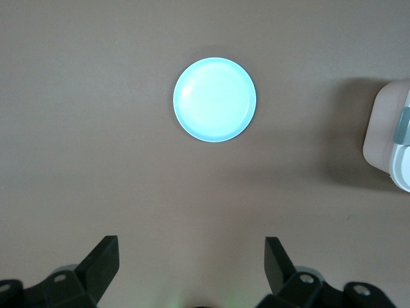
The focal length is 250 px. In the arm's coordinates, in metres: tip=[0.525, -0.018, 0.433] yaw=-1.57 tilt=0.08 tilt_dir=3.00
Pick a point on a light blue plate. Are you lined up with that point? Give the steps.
Light blue plate: at (214, 99)
Going straight down, the gripper lands at: (205, 152)
Error right in the picture: about 0.026 m
Error up in the picture: about 0.123 m
Picture right, in the arm's axes = (cos(yaw), sin(yaw)) = (cos(-1.57), sin(-1.57)) = (0.001, -1.000)
Picture up, in the arm's axes = (-sin(yaw), cos(yaw)) = (1.000, 0.001)
Move = error right * picture right + error up * picture up = 0.026 * (0.001, -1.000) + 0.123 * (1.000, 0.001) = (0.123, -0.026) m
New position = tip + move = (0.525, -0.018) + (0.123, -0.026) = (0.648, -0.044) m
Distance to move = sqrt(0.123^2 + (-0.026)^2) = 0.126 m
Lined up (within 0.02 m)? 0.126 >= 0.02, so no
